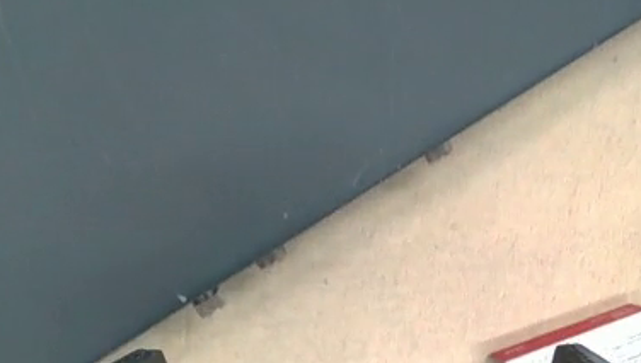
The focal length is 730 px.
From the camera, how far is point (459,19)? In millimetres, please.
About 230 mm.

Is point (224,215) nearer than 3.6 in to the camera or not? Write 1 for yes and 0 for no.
0

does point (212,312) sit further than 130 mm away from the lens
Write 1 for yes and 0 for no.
1

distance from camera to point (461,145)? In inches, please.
About 10.9 in.

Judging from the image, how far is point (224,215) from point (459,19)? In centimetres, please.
About 9.5 cm.

